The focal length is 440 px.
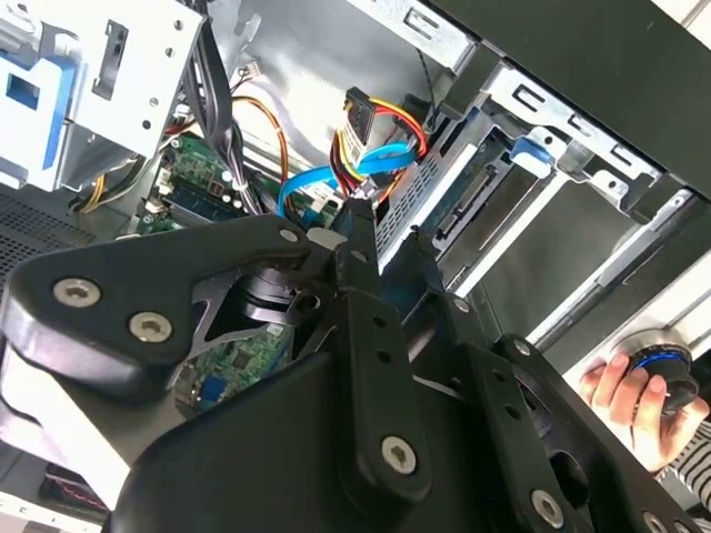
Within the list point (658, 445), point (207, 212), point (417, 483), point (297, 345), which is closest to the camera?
point (417, 483)

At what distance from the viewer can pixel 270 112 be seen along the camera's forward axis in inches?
12.18

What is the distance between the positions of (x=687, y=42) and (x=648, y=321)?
0.35m

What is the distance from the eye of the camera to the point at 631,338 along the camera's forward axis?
429 millimetres

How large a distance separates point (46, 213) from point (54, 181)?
0.17 m

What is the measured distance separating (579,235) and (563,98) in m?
0.11

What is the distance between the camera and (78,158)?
0.656 ft

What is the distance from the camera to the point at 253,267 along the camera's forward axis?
9.9cm

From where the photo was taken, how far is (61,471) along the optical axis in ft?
1.04

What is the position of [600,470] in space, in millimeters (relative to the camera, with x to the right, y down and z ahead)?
(50, 41, 88)

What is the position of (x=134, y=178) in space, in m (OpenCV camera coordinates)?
(-0.168, -0.067, 0.338)

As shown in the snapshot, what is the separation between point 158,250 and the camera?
3.32 inches

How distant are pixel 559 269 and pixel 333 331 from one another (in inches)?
8.02

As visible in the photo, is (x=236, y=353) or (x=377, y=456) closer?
(x=377, y=456)

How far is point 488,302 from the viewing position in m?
0.31

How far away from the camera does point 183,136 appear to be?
324 millimetres

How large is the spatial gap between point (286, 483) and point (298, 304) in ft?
0.18

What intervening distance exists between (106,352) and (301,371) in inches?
1.23

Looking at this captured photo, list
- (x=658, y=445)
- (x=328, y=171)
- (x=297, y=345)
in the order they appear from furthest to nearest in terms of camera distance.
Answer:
(x=658, y=445) > (x=328, y=171) > (x=297, y=345)

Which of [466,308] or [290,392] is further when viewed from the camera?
[466,308]

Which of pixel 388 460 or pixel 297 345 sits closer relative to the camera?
pixel 388 460

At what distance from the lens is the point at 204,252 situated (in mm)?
91

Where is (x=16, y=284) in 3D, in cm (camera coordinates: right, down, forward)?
(-4.9, 0.3, 6.4)
